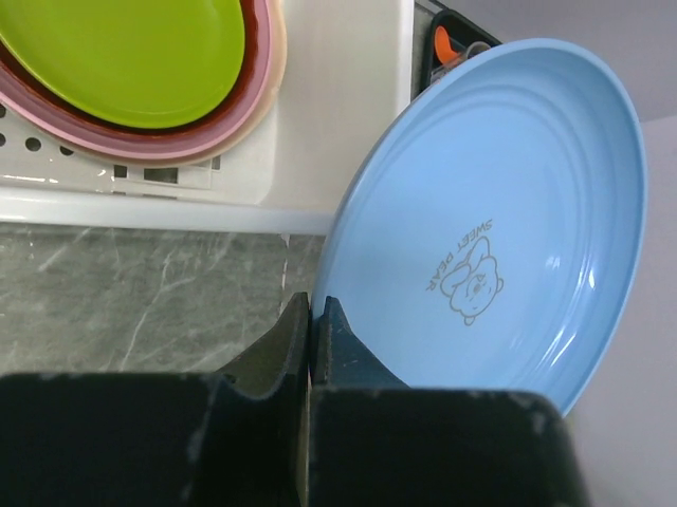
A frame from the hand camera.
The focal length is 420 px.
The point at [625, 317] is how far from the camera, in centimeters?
Maybe 71.9 centimeters.
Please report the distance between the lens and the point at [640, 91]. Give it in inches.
Looks like 24.7 inches.
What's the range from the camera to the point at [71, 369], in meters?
The camera is 0.304 meters from the point at [71, 369].
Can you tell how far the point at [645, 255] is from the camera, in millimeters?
I'd say 702 millimeters.
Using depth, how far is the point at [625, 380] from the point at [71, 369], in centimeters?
The distance is about 81.6 centimeters.
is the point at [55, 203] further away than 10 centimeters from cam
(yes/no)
Yes
